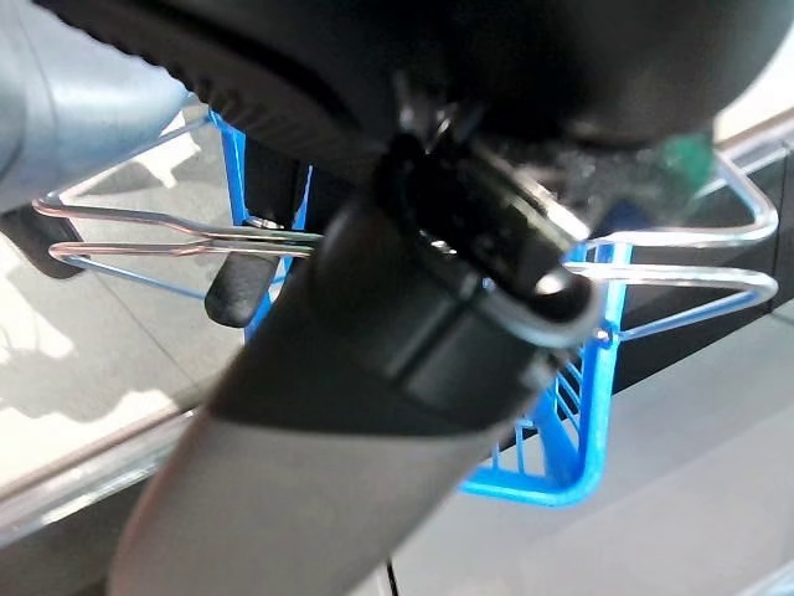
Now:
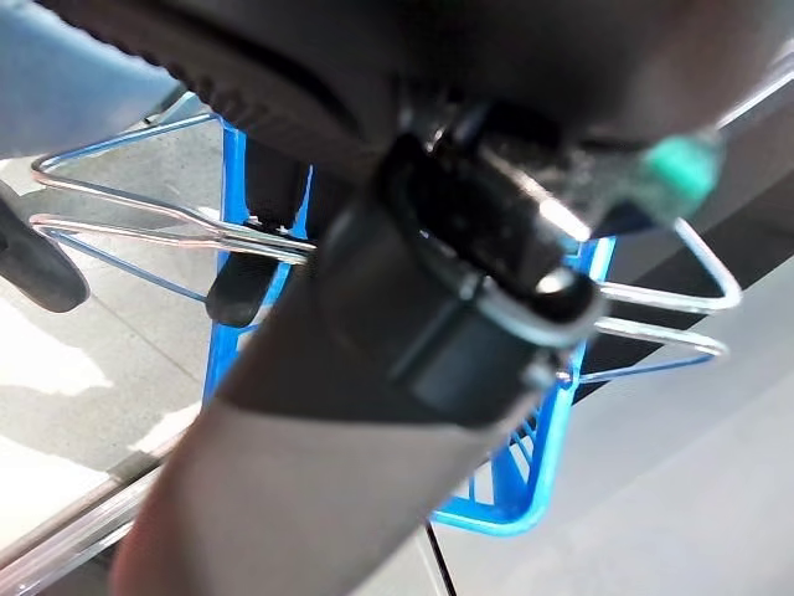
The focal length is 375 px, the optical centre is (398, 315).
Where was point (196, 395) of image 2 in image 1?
[169, 365]
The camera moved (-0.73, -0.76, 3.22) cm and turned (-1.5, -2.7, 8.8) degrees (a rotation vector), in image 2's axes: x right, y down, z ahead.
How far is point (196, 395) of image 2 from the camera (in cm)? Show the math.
Same point in image 1: (169, 365)
Lens distortion: small
Without the rotation = (169, 365) rotated by (1.5, 2.7, -8.8) degrees = (203, 386)
Shift in y = 386 - 395 = -9 px, too small to triangulate
Depth by eye ~ 54.0 cm
